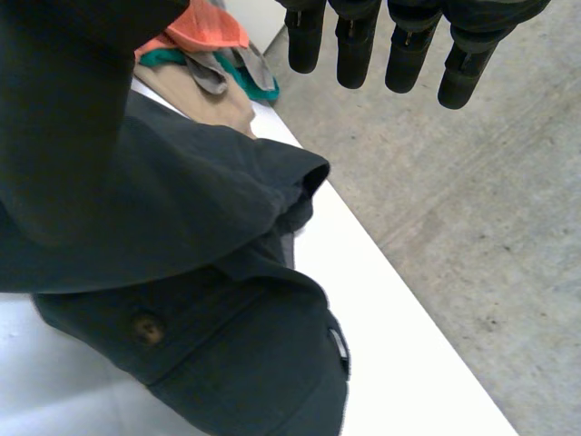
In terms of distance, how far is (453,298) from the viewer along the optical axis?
0.598 metres

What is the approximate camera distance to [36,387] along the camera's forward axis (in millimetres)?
183

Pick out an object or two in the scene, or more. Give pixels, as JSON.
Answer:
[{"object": "garment", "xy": [181, 227]}]

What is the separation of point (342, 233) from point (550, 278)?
1.036 feet

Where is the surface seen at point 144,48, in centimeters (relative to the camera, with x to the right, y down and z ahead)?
(-18.7, -21.8, 46.5)

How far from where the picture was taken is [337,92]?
77.5 cm

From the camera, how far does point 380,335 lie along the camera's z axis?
505 mm

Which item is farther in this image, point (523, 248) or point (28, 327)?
point (523, 248)

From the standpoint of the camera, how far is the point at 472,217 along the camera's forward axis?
591 mm

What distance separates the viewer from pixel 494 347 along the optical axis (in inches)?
21.87

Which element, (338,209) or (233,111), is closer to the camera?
(233,111)

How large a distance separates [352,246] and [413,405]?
257mm

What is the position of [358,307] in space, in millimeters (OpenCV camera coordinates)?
(103, 134, 518)

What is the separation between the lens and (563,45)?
53.4 centimetres

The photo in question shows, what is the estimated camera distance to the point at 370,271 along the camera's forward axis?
1.974 ft

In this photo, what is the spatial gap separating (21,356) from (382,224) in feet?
1.961

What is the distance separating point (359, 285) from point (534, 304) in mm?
260
